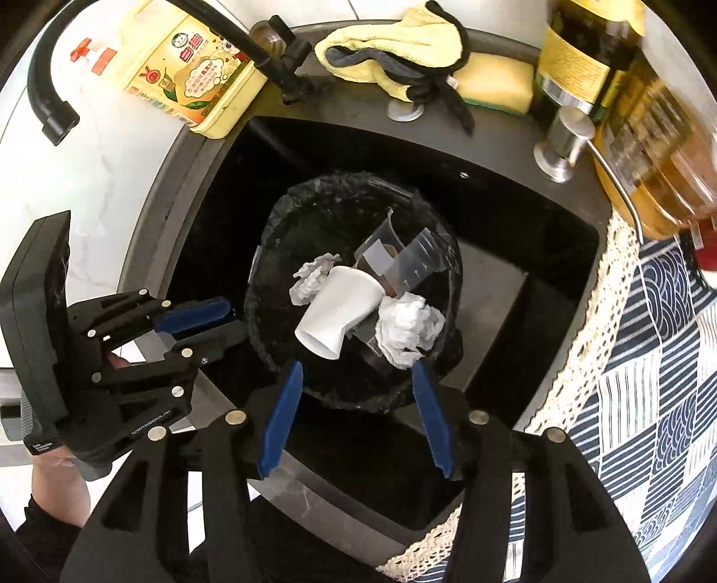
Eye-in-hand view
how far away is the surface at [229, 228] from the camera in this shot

34.7 cm.

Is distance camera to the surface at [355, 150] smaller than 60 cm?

Yes.

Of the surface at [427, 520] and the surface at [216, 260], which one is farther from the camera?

The surface at [216, 260].

